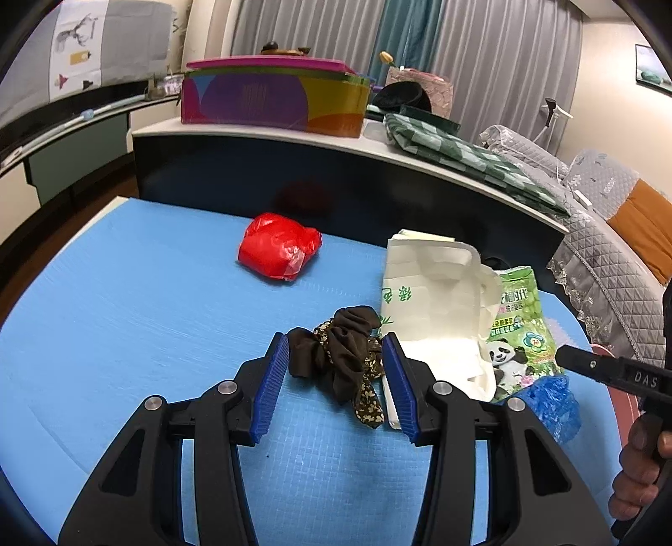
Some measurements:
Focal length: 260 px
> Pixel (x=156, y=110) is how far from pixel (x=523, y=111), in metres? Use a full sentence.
From pixel (x=523, y=111) to pixel (x=156, y=110) it is 2.610 m.
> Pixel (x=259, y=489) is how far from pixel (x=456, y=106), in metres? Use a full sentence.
From pixel (x=456, y=106) to pixel (x=259, y=489) it is 2.240 m.
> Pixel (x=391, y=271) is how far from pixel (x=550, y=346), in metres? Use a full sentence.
From pixel (x=550, y=346) to pixel (x=391, y=271) it is 0.172 m.
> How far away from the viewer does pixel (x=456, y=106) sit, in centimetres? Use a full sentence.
Along the camera's viewing axis, pixel (x=456, y=106) is 153.9 cm out.
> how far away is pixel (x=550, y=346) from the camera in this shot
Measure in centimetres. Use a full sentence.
Seen from the camera, pixel (x=550, y=346) lies at a depth of 16.9 cm.
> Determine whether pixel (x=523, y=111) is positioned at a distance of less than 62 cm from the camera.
nope
